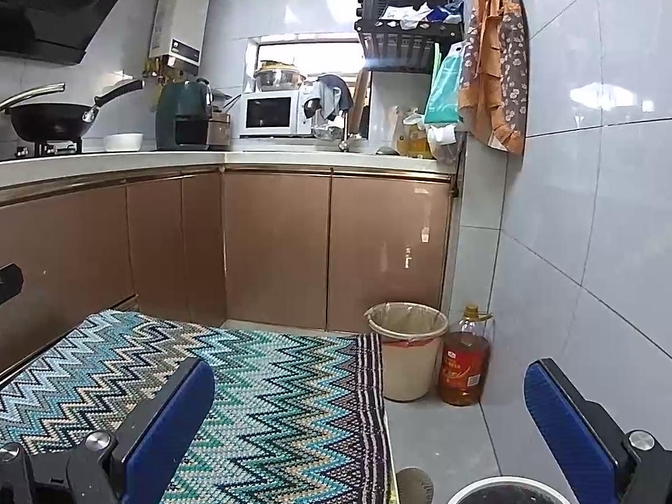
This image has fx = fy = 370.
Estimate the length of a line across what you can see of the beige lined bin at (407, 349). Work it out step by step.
True size ≈ 35.1 cm
Edges: (402, 302), (424, 395)
Apparent size = √((424 - 402)² + (395 - 302)²) = 96 px
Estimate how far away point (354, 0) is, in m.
1.75
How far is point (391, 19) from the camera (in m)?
1.20
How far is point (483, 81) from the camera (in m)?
1.01
